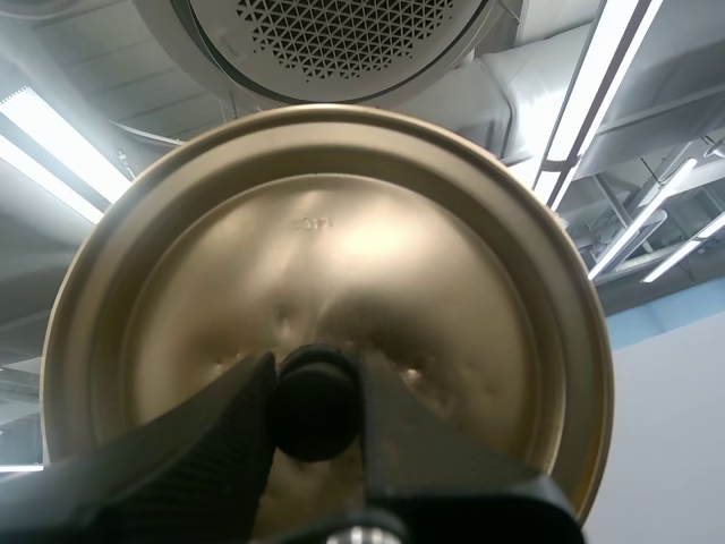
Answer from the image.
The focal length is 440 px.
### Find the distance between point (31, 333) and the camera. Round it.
2.6 m

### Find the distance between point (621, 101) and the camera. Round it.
2.1 m

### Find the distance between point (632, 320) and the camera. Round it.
4.8 m

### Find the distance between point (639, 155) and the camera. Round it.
2.6 m

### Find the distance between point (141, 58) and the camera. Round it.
1.7 m

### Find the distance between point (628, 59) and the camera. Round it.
1.6 m

